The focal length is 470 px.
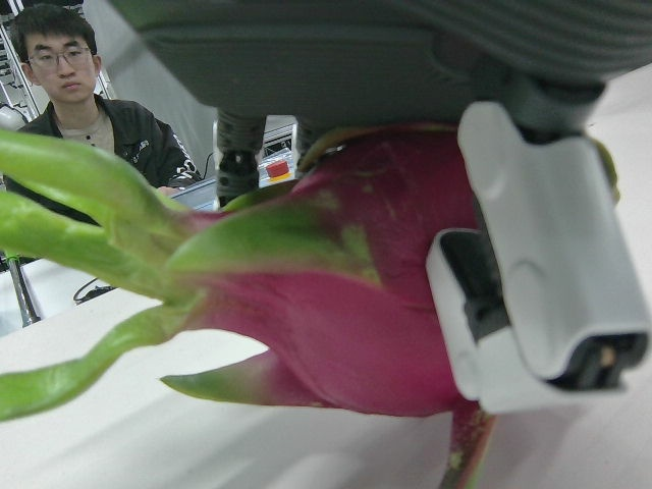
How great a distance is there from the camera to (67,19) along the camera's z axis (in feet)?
3.842

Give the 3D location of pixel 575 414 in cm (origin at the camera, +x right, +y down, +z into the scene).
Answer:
(8.7, 6.1, 16.6)

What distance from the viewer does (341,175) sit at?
0.372 feet

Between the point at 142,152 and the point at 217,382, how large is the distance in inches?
52.87

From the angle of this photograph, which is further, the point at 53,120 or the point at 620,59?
the point at 53,120

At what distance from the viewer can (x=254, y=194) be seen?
0.470 ft

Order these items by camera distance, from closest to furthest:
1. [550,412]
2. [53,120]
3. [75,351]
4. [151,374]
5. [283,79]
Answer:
[283,79]
[550,412]
[151,374]
[75,351]
[53,120]

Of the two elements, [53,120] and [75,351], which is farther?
[53,120]

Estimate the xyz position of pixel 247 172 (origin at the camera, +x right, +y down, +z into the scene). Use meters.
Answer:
(-0.027, -0.024, 0.159)

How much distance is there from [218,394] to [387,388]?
2.20 inches

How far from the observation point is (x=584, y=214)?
68 mm

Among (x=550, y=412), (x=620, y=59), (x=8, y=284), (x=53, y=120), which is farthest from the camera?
(x=53, y=120)

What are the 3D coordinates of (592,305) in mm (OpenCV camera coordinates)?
(36, 9, 65)

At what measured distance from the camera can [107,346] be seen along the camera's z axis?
0.138 metres

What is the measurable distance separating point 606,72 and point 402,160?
4.9 cm

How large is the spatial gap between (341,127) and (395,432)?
0.124 meters

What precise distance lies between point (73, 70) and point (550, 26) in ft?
4.542

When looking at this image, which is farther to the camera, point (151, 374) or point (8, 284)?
point (8, 284)

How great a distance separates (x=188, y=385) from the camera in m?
0.153

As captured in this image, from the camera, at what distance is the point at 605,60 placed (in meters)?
0.065

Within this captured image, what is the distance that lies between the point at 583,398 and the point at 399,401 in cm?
6.5

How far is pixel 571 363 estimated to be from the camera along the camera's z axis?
7.0 centimetres

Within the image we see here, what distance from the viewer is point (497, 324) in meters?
0.085
